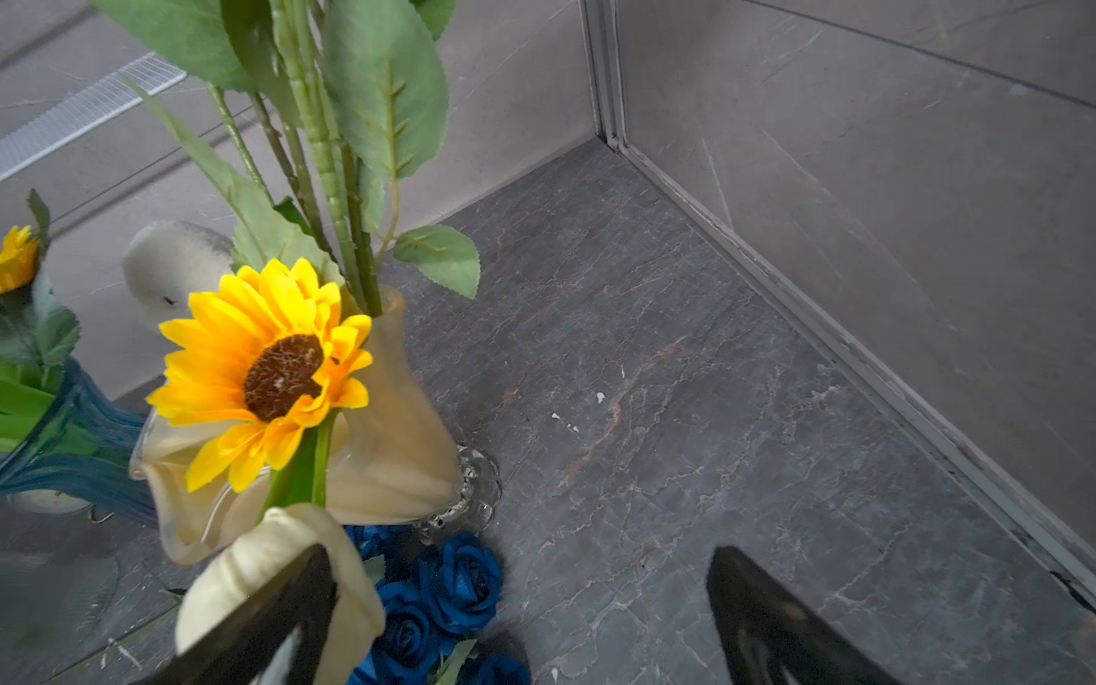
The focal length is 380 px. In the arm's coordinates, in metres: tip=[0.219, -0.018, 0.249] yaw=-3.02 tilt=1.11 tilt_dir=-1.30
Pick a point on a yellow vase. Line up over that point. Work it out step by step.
Yellow vase: pixel (394, 464)
Spot straight below the gripper: (624, 614)
Gap right in the image ~ -0.106 m
Gap up in the image ~ 0.061 m
Image right, in the arm's axes = (cos(yaw), sin(yaw)) = (cos(-3.02), sin(-3.02)) = (-0.993, -0.121)
Image up, in the arm's axes = (-sin(yaw), cos(yaw)) = (0.121, -0.993)
Move = gap right * image right + gap up * image up = -0.106 * (-0.993, -0.121) + 0.061 * (0.121, -0.993) = (0.113, -0.048) m
Target = tip + move = (0.219, -0.018) + (0.113, -0.048) = (0.332, -0.066) m
Length of the move = sqrt(0.113**2 + (-0.048)**2) = 0.123 m
Lined up before moving (within 0.02 m)? 0.123 >= 0.02, so no
